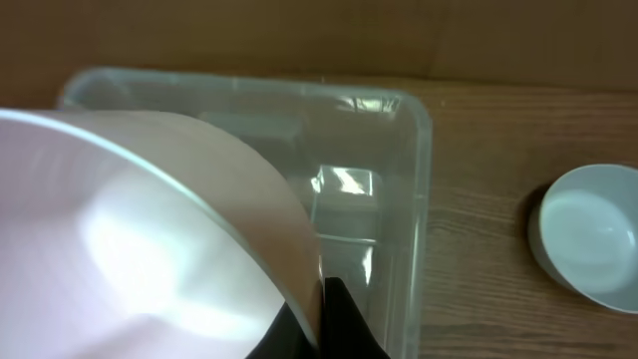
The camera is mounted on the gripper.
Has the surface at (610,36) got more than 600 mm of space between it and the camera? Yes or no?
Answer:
No
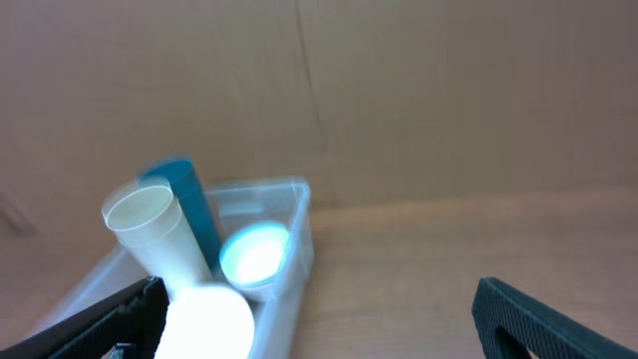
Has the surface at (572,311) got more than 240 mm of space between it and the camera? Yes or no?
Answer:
Yes
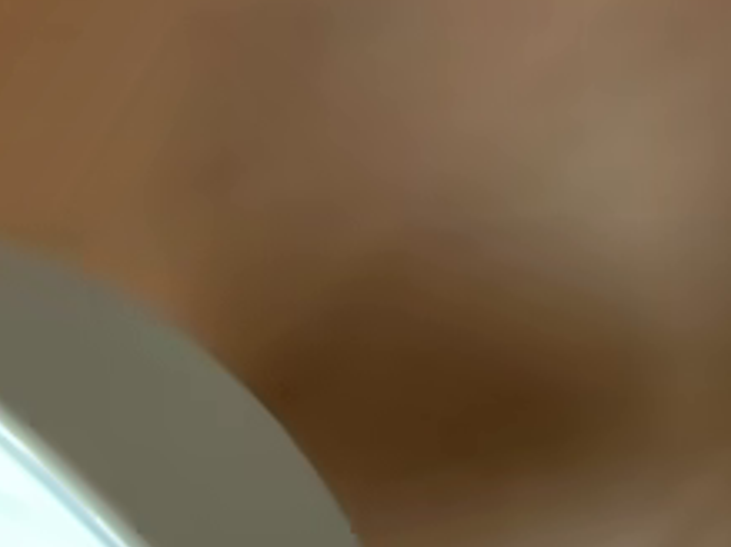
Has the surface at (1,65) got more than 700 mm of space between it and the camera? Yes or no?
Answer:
No
